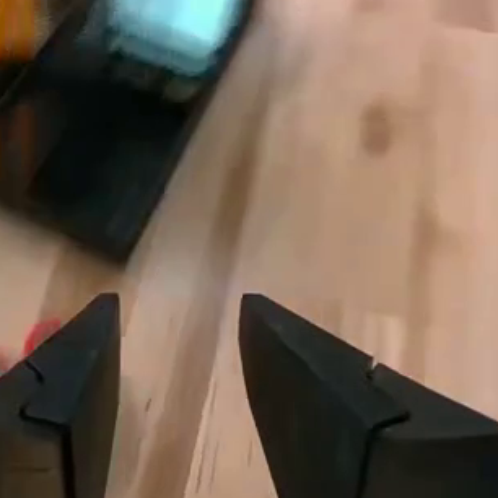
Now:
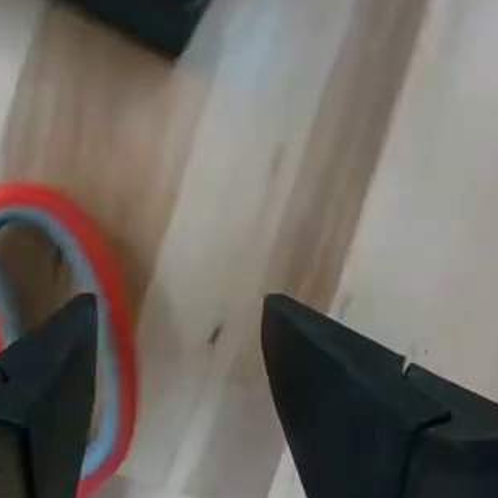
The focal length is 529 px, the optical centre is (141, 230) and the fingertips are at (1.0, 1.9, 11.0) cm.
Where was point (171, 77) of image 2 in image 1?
[121, 278]
